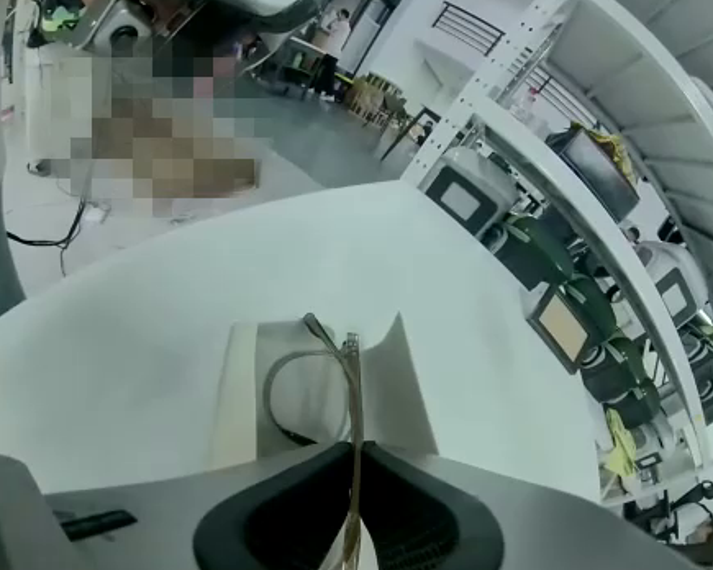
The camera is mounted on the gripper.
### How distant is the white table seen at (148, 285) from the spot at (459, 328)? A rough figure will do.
29 cm

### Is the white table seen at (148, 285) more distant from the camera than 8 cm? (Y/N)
Y

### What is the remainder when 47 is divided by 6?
The remainder is 5.

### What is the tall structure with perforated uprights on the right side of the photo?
A metal shelving unit.

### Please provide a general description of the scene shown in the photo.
The view looks over a pale surface in an indoor workspace, with dark gripper parts at the bottom edge. A metal shelving unit holding assorted equipment stands on the right, and furniture is visible across the room. Part of the upper left is obscured by pixelation.

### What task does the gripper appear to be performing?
Handling a thin, cable-like object.

